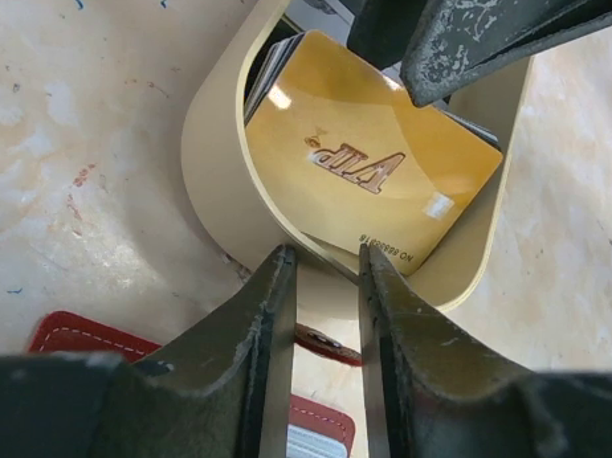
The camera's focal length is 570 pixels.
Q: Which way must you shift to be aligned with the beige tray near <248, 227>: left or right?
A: left
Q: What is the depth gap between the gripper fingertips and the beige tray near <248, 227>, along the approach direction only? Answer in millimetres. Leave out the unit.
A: 7
